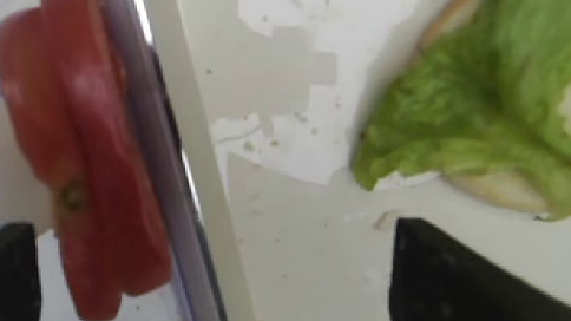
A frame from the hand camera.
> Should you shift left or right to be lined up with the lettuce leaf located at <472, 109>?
Going by the photo, right.
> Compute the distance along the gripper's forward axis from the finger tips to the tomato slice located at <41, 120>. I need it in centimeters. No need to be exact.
3 cm forward.
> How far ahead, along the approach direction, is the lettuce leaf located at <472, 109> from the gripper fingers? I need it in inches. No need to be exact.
That'd be 3 in.
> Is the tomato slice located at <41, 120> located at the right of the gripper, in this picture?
no
